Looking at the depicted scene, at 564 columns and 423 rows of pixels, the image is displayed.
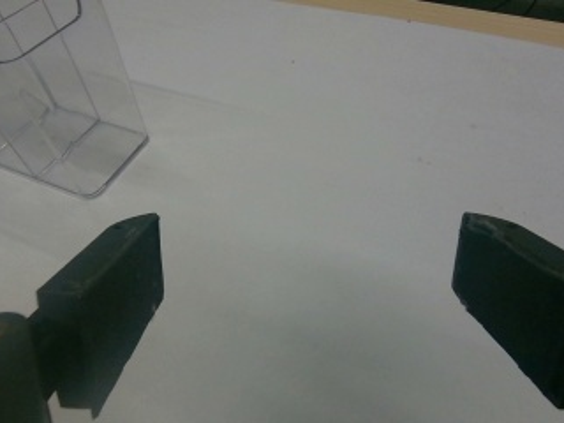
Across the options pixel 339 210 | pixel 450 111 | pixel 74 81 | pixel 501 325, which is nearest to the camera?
pixel 501 325

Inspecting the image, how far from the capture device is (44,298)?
0.062m

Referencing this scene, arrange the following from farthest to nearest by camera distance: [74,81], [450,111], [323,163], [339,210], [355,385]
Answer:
[450,111]
[323,163]
[339,210]
[74,81]
[355,385]

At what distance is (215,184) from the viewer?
0.222 meters

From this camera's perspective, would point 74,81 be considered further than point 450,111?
No

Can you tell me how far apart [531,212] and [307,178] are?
12.3cm

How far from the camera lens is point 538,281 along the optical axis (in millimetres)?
72

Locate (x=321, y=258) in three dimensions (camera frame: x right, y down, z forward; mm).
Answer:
(20, 23, 193)

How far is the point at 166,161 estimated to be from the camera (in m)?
0.233

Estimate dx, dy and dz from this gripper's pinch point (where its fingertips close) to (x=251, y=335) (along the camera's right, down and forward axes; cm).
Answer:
(-2.0, 4.9, 5.6)

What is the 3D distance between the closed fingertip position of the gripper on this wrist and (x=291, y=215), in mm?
96

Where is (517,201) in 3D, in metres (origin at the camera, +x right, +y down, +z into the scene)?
(0.130, -0.005, 0.215)

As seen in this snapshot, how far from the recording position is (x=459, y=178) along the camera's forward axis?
0.225 m

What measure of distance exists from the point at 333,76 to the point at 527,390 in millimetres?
225

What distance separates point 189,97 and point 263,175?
9.3 cm

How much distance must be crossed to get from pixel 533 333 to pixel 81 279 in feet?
0.276

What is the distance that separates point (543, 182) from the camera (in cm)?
22.3

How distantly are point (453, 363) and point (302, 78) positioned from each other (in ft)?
0.694

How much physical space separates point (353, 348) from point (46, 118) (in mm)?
173

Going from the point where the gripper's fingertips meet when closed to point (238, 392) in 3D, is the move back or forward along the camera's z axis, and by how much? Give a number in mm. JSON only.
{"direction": "forward", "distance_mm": 43}

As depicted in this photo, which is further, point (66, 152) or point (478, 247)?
point (66, 152)

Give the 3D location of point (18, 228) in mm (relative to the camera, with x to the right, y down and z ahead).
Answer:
(-143, 9, 203)

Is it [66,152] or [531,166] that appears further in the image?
[531,166]

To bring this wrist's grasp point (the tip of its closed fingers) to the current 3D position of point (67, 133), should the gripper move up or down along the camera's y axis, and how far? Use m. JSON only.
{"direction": "up", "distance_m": 0.045}

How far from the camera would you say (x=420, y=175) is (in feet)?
0.743

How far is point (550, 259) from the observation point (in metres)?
0.073

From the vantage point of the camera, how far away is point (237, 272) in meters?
0.188
